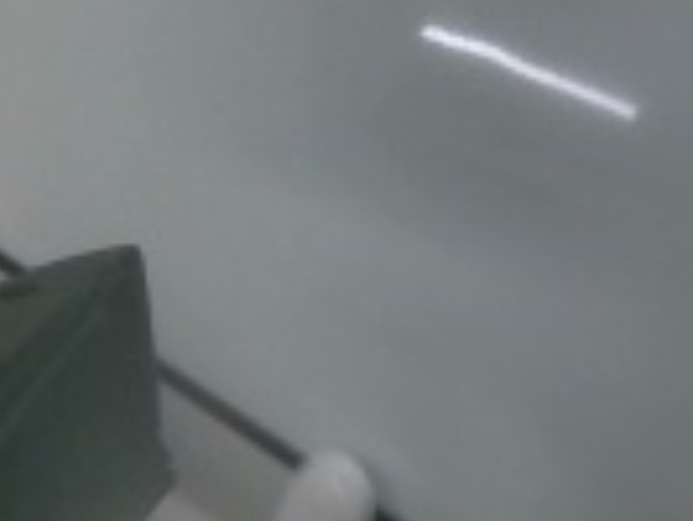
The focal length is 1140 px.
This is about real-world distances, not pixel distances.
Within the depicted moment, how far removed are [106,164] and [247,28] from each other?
0.033 m

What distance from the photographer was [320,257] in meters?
0.161

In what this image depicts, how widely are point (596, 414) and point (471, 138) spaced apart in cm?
3.9

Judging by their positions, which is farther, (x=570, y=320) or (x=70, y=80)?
(x=70, y=80)

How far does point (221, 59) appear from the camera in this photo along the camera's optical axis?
169 millimetres

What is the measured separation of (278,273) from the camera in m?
0.166

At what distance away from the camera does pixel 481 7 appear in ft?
0.475

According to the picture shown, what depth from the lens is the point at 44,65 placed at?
0.618ft

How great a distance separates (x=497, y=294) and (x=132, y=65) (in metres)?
0.069

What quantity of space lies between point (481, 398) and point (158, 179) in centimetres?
6.1

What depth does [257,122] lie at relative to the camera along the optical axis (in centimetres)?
16.6

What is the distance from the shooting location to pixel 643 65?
0.436 feet

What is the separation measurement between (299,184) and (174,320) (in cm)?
3.1

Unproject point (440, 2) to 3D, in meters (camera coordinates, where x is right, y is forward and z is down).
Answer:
(0.013, 0.148, -0.034)

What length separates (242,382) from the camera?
171mm

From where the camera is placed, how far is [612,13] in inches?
5.31

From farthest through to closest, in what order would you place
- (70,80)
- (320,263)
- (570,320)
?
(70,80) → (320,263) → (570,320)

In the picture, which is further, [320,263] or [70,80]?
[70,80]

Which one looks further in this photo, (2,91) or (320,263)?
(2,91)

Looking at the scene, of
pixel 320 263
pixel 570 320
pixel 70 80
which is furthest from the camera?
pixel 70 80

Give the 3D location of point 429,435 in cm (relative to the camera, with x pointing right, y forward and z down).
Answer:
(1.2, 15.4, 2.3)

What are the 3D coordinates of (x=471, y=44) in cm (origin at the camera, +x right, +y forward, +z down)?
(1.6, 14.6, -2.8)

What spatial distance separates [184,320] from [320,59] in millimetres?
45
